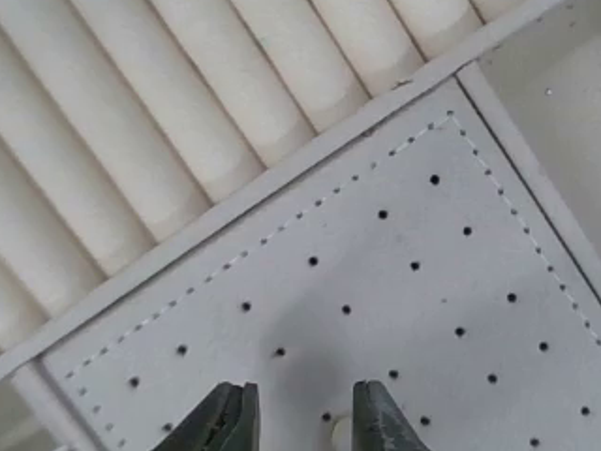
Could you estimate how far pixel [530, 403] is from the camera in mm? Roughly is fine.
160 millimeters.
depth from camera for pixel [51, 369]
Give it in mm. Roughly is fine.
166 millimeters.
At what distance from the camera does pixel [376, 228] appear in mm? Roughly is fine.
158 millimeters.
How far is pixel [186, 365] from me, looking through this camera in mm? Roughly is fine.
165 millimeters.
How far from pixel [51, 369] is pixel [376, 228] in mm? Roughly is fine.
72 millimeters.
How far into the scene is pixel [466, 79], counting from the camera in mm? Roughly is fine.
151 millimeters.
